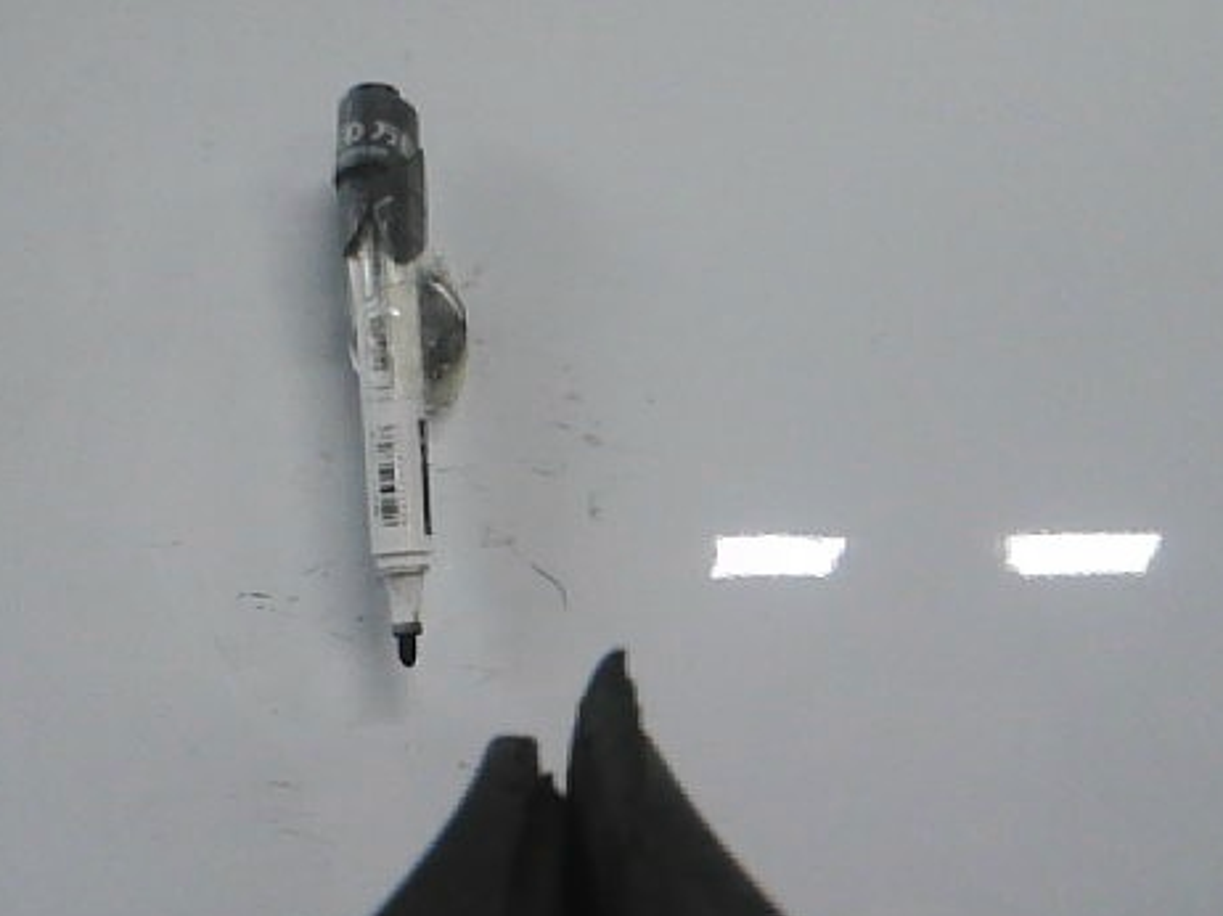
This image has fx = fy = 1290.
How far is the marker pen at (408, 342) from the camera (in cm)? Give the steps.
Actual size ≈ 11.3 cm
Endpoints: (383, 87), (430, 566)
Size in the image = √((430 - 383)² + (566 - 87)²) = 481 px
Distance from the camera = focal length × actual size / size in the image = 1290 × 11.3 / 481 = 30.3 cm
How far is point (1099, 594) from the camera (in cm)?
31.7
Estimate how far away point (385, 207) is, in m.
0.30
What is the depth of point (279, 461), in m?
0.33
